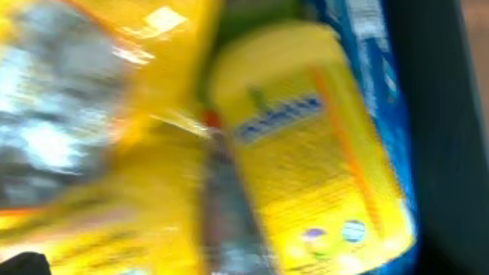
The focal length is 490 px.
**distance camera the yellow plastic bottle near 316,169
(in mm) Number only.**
163

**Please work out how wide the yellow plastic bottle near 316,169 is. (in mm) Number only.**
49

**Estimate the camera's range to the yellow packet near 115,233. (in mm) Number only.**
150

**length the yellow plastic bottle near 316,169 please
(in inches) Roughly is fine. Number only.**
4

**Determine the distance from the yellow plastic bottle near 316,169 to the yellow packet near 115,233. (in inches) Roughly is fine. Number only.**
3

